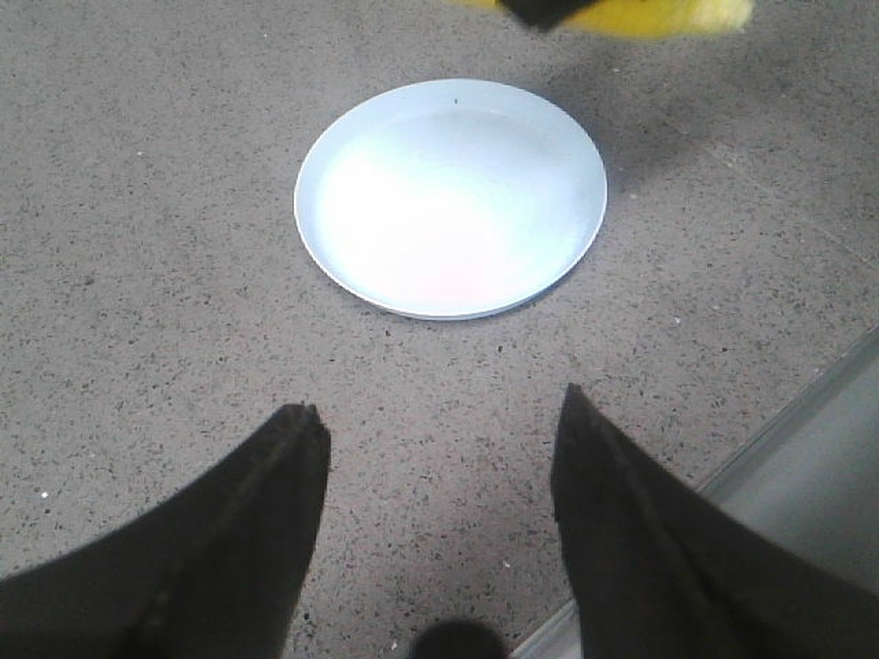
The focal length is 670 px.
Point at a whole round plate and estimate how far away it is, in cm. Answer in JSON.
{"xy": [449, 198], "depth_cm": 41.1}
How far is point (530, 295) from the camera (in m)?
0.355
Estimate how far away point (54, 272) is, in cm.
40.3
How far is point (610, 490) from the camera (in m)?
0.097
